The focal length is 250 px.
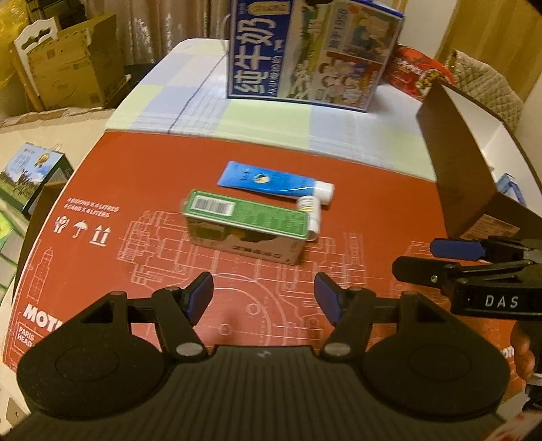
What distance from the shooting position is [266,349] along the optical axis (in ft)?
0.199

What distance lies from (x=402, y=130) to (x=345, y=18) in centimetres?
25.6

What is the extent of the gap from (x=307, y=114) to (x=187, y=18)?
1.345 meters

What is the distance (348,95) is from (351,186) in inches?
7.98

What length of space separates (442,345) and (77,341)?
10.5cm

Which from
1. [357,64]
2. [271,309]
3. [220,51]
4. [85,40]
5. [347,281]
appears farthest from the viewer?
[85,40]

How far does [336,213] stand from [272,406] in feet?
0.942

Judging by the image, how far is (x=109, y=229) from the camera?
0.856 feet

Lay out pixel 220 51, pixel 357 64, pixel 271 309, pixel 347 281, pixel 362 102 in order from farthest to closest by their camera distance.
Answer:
pixel 220 51 → pixel 362 102 → pixel 357 64 → pixel 347 281 → pixel 271 309

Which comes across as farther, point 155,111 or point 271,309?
point 155,111

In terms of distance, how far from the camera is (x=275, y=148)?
36.5cm

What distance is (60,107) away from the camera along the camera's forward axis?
0.819 meters

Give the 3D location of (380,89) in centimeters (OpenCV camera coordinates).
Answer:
(29.3, -31.8, 53.3)

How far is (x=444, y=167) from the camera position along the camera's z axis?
35.0 centimetres

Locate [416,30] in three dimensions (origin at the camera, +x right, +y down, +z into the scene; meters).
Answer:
(0.546, -0.665, 0.597)

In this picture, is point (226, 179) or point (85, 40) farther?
point (85, 40)

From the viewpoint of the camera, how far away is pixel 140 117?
37.5cm

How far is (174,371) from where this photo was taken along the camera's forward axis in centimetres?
5.1

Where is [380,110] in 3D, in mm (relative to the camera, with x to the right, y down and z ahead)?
(248, -225, 469)

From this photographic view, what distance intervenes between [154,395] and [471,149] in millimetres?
430

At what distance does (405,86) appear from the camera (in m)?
0.540

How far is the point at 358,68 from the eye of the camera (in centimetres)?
36.7

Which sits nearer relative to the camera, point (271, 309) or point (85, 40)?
point (271, 309)
